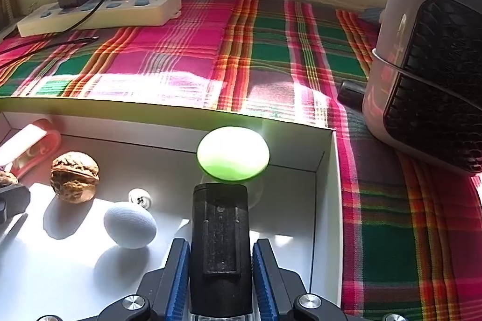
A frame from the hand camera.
the green cap near (231, 154) width (centimetres) = 3
